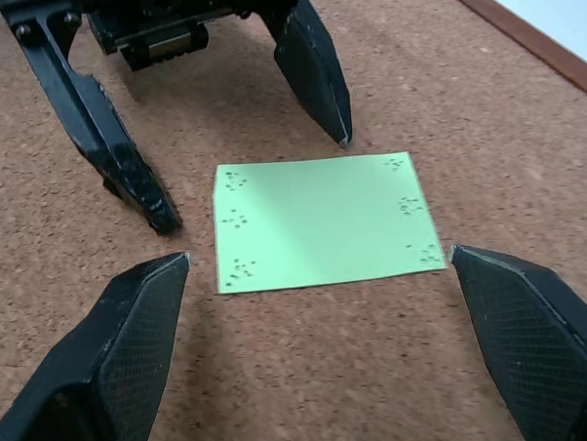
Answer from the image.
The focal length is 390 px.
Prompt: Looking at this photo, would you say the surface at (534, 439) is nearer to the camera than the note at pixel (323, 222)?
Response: yes

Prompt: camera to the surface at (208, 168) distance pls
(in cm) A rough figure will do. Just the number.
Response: 14

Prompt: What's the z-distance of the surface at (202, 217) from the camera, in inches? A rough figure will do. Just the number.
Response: 5

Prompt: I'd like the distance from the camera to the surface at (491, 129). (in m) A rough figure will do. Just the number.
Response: 0.16

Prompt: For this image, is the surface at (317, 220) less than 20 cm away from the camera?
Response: yes

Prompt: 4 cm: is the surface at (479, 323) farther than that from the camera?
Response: yes

